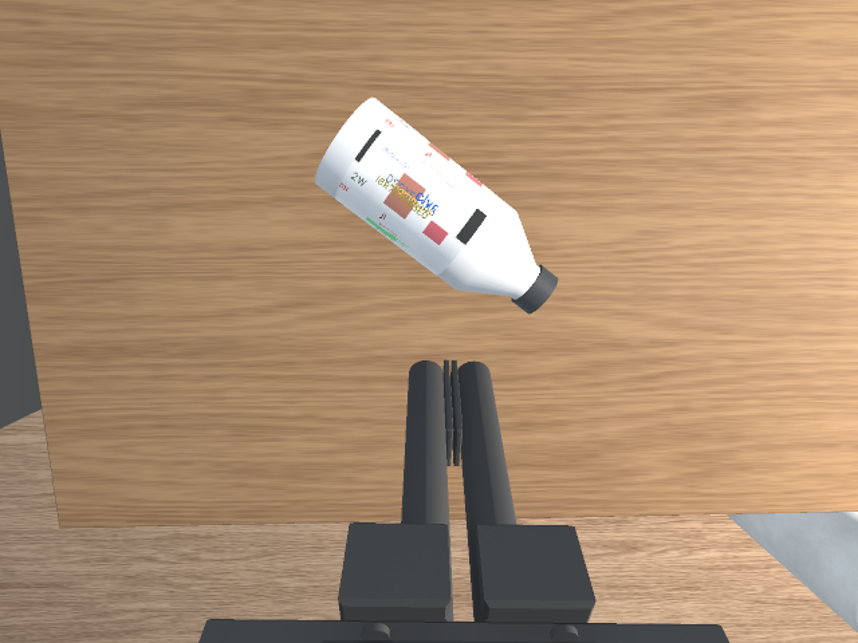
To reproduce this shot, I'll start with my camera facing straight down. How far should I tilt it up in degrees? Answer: Approx. 11 degrees
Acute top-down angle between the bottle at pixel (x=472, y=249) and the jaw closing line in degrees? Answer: Approx. 36 degrees
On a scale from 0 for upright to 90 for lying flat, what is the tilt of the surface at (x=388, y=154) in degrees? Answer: Approx. 76 degrees
